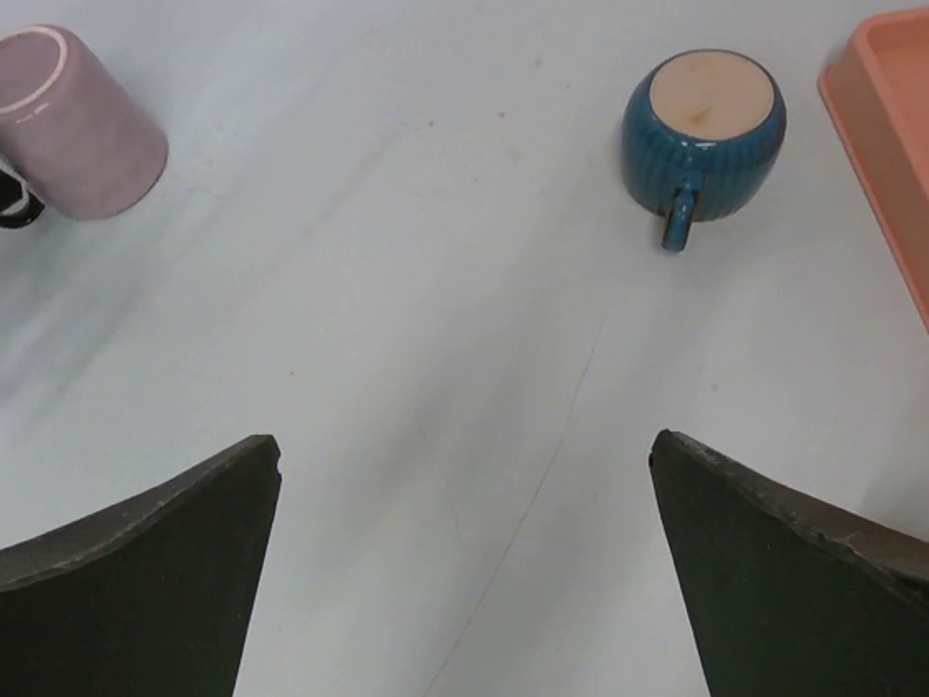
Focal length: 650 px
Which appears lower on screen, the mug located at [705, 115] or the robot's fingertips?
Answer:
the robot's fingertips
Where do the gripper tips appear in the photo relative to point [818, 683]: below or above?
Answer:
above
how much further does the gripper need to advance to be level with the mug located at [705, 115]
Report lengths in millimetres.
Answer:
230 millimetres
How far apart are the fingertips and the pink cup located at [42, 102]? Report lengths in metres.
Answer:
0.357 metres
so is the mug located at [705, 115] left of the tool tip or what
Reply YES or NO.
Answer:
NO
